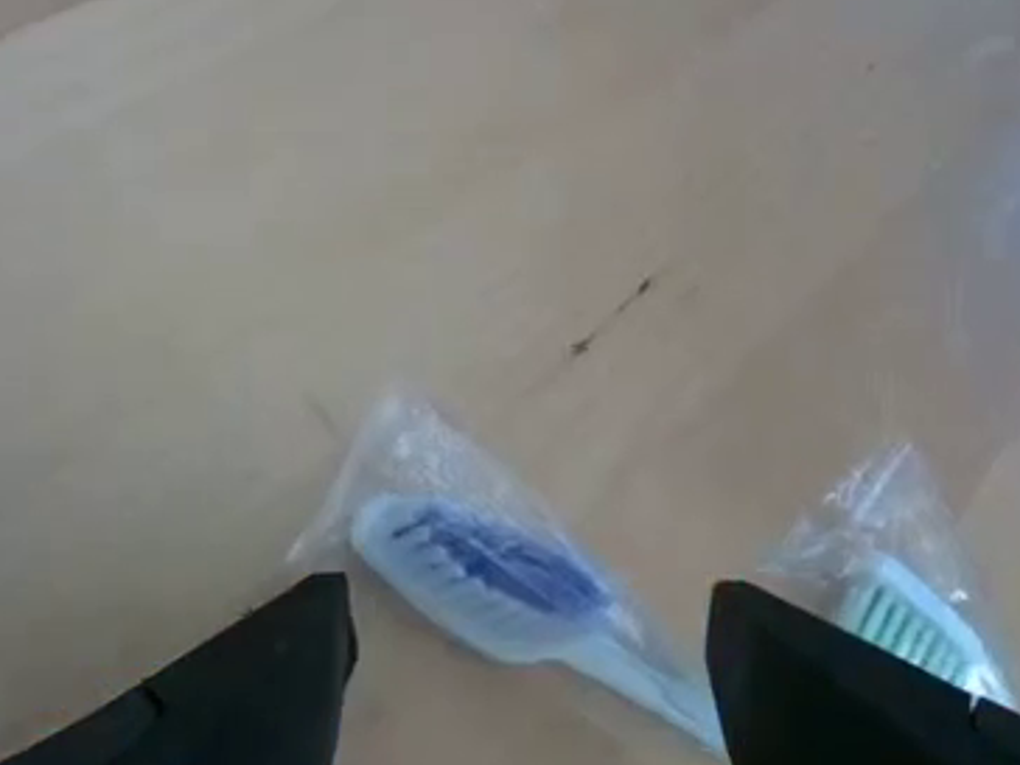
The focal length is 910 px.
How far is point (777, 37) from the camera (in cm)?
16.4
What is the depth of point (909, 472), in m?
0.155
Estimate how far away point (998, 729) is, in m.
0.069
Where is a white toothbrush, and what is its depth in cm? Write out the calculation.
Position in the image: (497, 578)
Edge pixels: (528, 661), (574, 550)
Size in the image = sqrt((574 - 528)**2 + (661 - 550)**2) = 120 px
Real size ~ 1.6 cm
Depth = focal length * real size / size in the image = 910 * 1.6 / 120 = 12.1 cm
